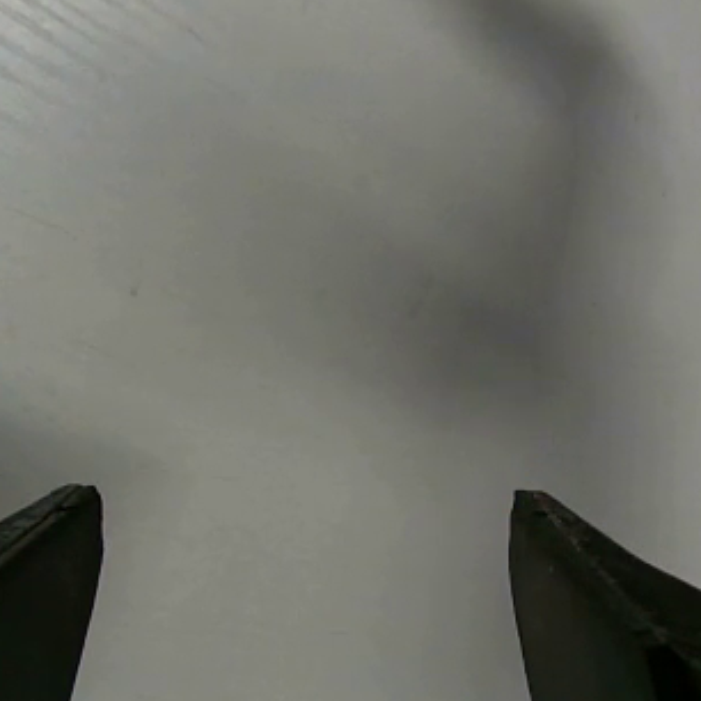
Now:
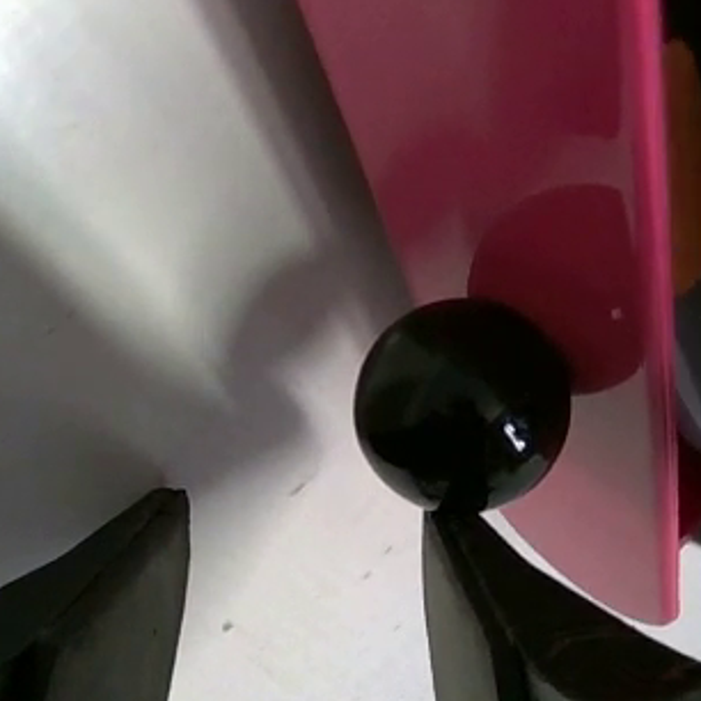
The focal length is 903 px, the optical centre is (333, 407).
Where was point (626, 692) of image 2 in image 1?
on the gripper
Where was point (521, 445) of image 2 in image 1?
out of view
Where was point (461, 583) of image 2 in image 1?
on the gripper
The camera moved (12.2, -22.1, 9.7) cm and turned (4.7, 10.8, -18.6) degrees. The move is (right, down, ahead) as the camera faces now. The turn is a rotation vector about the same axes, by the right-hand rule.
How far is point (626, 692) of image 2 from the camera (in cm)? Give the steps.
Match in image 1: it moves with the camera, so can't triangulate
Depth ≈ 6.8 cm
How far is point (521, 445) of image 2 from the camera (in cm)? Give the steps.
Match in image 1: out of view, so can't triangulate
Depth ≈ 11.9 cm
